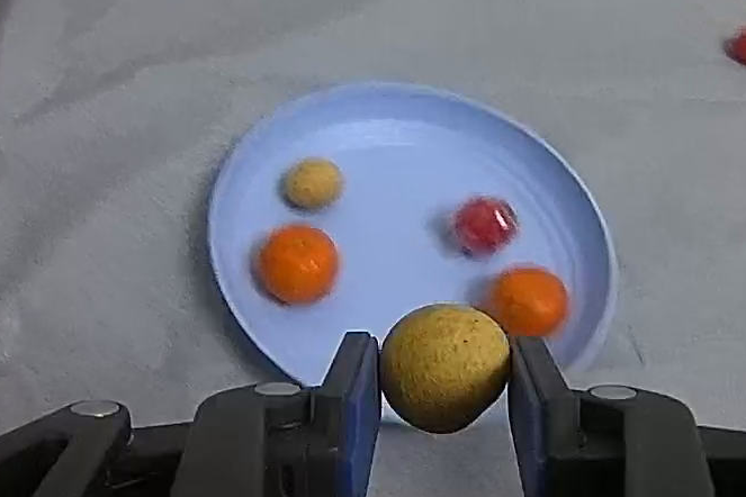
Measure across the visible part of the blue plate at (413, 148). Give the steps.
Actual size ≈ 19.9 cm
Edge pixels: (208, 239), (604, 220)
Size in the image = √((604 - 208)² + (239 - 220)²) = 396 px
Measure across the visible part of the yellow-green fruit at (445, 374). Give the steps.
Actual size ≈ 2.2 cm
Edge pixels: (445, 305), (445, 433)
Size in the image = 433 - 305 = 128 px
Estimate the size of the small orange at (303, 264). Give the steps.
Actual size ≈ 3.8 cm
Edge pixels: (255, 264), (338, 264)
Size in the image = 338 - 255 = 83 px
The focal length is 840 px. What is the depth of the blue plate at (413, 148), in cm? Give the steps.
Depth = focal length · actual size / size in the image = 840 · 19.9 / 396 = 42.2 cm
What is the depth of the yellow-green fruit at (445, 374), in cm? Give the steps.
Depth = focal length · actual size / size in the image = 840 · 2.2 / 128 = 14.4 cm
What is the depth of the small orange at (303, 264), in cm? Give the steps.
Depth = focal length · actual size / size in the image = 840 · 3.8 / 83 = 38.5 cm
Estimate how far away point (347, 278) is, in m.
0.396
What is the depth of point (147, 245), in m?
0.382
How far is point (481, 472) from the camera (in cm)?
34.7
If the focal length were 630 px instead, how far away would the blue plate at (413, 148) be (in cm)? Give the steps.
Depth = focal length · actual size / size in the image = 630 · 19.9 / 396 = 31.7 cm
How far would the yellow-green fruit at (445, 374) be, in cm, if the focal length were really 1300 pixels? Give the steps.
Depth = focal length · actual size / size in the image = 1300 · 2.2 / 128 = 22.3 cm
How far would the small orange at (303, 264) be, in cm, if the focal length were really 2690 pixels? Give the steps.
Depth = focal length · actual size / size in the image = 2690 · 3.8 / 83 = 123.2 cm
